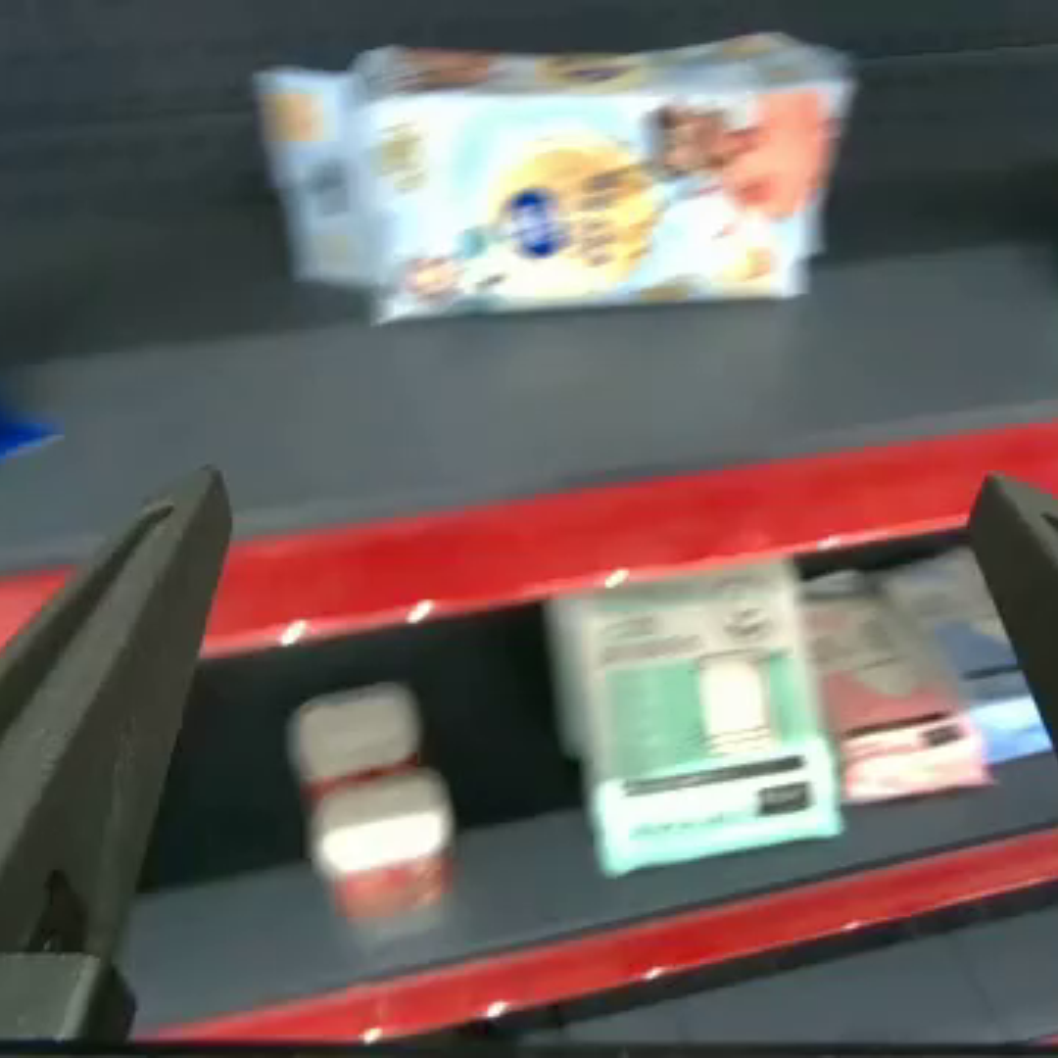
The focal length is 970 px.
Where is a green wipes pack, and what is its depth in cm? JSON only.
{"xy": [695, 730], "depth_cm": 70.4}
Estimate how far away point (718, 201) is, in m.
0.44
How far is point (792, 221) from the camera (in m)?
0.45
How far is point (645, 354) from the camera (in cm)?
43.9
